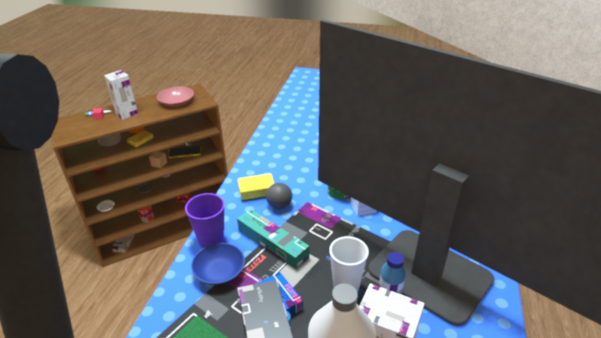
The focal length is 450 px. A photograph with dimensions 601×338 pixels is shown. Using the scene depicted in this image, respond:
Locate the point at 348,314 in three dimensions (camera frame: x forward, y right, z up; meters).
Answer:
(0.541, 0.057, -0.174)

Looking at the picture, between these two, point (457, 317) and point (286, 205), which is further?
point (286, 205)

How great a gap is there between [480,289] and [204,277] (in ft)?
1.86

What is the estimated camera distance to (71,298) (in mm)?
2050

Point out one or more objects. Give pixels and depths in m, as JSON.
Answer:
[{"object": "cup", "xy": [207, 226], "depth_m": 0.970}, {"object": "bottle", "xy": [393, 273], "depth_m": 0.837}, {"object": "box", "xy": [392, 324], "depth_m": 0.664}]

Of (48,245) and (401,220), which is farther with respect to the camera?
(401,220)

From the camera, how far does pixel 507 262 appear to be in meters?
0.81

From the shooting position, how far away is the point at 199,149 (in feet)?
7.35

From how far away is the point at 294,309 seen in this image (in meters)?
0.87

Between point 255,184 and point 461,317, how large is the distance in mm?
569

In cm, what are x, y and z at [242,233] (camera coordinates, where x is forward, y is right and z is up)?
(106.4, -13.7, -15.3)

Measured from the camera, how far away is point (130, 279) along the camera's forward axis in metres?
2.14

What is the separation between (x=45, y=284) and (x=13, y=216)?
8.5 cm

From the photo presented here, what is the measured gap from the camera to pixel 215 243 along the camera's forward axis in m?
1.00

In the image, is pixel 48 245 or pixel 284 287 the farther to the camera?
pixel 284 287

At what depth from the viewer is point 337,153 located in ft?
3.18

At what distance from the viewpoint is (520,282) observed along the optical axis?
2.653 feet

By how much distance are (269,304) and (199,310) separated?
298 mm
